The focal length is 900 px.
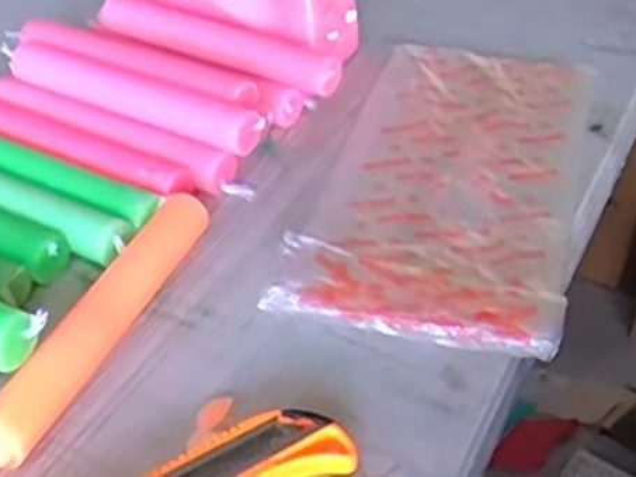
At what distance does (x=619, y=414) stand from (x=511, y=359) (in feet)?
1.067

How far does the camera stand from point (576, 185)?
56.6 centimetres

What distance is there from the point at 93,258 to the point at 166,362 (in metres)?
0.085

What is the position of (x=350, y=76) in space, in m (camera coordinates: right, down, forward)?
(0.024, -0.121, 0.671)

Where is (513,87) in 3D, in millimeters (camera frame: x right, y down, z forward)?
(138, -107, 636)

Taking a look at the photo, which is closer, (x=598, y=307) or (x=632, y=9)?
(x=632, y=9)

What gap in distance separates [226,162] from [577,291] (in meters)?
1.017

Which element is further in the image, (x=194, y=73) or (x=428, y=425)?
(x=194, y=73)

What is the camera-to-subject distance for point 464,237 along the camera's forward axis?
0.520 m

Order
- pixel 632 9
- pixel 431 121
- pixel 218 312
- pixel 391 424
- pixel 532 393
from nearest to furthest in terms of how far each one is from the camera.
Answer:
1. pixel 391 424
2. pixel 218 312
3. pixel 431 121
4. pixel 632 9
5. pixel 532 393

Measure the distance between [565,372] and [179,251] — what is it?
99.5cm

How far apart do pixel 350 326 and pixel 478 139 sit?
18.8 centimetres

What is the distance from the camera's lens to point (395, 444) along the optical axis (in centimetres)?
42.6

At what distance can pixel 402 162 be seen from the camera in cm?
57.7

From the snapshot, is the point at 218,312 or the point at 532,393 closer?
the point at 218,312

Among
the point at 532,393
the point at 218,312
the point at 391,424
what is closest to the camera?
the point at 391,424

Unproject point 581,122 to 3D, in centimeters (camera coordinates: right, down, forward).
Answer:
(18.3, -8.0, 62.1)

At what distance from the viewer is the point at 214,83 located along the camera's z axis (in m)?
0.569

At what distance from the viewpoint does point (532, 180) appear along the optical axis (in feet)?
1.835

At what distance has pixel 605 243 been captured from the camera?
4.832 ft

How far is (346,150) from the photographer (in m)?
0.588

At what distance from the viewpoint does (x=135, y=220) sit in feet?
1.694

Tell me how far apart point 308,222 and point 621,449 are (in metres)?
0.331
